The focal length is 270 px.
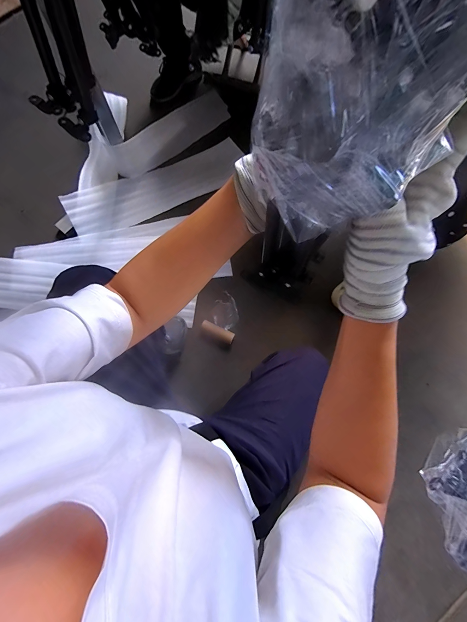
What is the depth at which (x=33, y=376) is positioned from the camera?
19.4 centimetres

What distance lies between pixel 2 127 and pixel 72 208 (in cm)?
53.3

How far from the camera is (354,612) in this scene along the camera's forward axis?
17.5 cm

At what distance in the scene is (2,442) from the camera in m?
0.157

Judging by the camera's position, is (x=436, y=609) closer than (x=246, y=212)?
No

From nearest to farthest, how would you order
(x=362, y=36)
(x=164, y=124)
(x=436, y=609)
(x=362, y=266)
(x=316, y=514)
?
(x=362, y=36), (x=362, y=266), (x=316, y=514), (x=436, y=609), (x=164, y=124)

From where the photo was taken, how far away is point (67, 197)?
86.9 cm

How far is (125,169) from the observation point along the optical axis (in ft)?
3.079

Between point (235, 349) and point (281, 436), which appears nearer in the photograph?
point (281, 436)

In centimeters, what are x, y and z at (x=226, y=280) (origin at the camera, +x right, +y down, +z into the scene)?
(-2.3, -10.0, 88.9)

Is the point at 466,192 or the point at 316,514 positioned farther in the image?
the point at 466,192

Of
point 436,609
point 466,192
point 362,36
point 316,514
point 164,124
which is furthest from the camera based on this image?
point 164,124

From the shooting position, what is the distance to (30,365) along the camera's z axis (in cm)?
19.2

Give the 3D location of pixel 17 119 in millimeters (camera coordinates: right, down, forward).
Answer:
(-831, -735, 1052)

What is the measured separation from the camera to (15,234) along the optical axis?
1.204 metres

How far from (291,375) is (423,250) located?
44.8 cm

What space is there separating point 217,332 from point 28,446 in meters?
0.657

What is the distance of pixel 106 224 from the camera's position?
37.00 inches

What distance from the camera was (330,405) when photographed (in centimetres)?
25.6

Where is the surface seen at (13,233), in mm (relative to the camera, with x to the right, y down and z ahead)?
(-966, -339, 1201)

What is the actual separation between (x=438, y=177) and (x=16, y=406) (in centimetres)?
28.6

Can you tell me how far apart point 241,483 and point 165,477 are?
24.3 centimetres

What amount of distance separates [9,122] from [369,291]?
1452 mm
